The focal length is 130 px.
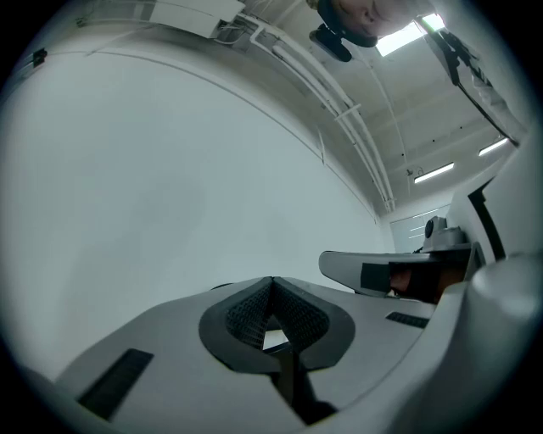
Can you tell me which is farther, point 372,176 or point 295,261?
point 372,176

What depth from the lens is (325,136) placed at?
178.0 cm

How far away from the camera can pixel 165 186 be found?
1.157 feet

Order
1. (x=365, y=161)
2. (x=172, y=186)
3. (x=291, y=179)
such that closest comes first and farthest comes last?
(x=172, y=186) → (x=291, y=179) → (x=365, y=161)

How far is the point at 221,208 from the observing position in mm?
458

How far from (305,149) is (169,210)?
1.163m

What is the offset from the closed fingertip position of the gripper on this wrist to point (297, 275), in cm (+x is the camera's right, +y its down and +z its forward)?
(12.3, 24.0, 48.5)

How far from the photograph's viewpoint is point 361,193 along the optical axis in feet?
7.068

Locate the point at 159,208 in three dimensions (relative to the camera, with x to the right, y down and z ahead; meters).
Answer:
(-0.347, -0.025, 0.327)

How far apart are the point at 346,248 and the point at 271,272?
0.859 m

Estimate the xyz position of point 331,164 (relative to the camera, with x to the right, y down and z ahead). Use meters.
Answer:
(0.740, -0.640, 1.421)

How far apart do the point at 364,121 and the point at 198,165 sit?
3129 mm

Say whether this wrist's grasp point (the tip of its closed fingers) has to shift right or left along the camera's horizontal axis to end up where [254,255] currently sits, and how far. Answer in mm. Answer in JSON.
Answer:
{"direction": "left", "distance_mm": 71}

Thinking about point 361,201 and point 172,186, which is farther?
point 361,201

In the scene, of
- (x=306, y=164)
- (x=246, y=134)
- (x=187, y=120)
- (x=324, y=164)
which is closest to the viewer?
(x=187, y=120)

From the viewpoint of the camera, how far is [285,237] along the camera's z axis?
2.025ft

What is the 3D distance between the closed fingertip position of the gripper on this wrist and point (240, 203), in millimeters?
443

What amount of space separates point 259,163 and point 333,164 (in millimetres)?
1285

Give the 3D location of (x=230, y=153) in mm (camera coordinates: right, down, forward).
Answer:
(-192, -300, 556)

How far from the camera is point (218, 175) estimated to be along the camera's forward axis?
48.9cm

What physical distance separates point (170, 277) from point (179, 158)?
41.7 cm

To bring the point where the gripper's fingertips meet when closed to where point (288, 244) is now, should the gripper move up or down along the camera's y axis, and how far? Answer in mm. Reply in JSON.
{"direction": "down", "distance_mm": 87}

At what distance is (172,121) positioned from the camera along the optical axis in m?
0.404

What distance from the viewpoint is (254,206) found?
55.8cm

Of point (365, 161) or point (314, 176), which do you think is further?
point (365, 161)

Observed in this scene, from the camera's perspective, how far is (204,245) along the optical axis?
1.269ft

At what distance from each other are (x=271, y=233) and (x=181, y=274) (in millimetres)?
379
